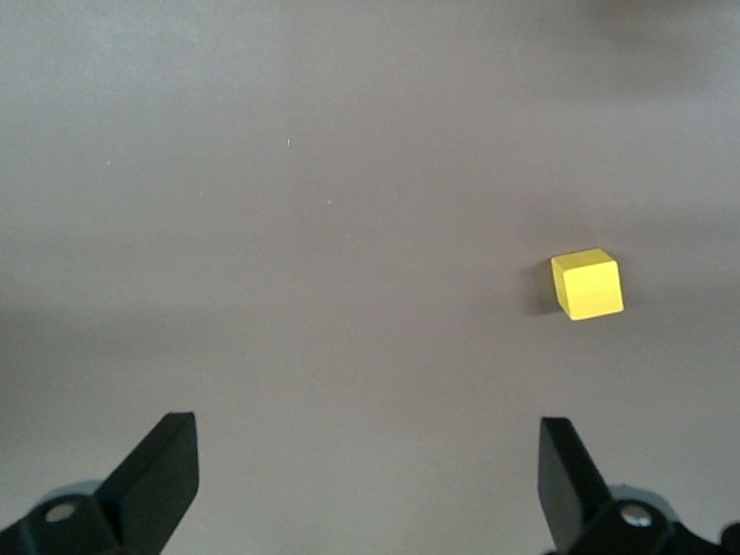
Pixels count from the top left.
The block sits 40.1 cm from the gripper's fingertips.
